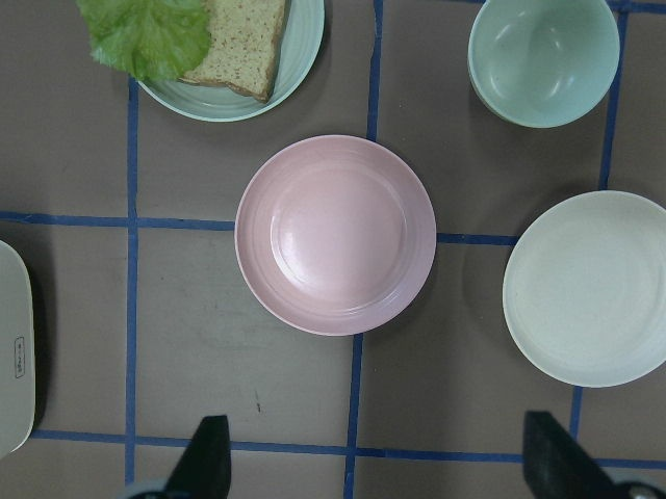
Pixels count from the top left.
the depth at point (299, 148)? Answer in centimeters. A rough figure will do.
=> Roughly 47 cm
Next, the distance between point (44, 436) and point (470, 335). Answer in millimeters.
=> Roughly 475 mm
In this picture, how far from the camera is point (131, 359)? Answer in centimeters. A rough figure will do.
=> Roughly 51 cm
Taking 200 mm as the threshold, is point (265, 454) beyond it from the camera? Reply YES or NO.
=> YES
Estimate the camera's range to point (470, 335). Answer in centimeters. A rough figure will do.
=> Roughly 51 cm
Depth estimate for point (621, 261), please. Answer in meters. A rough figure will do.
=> Roughly 0.50 m
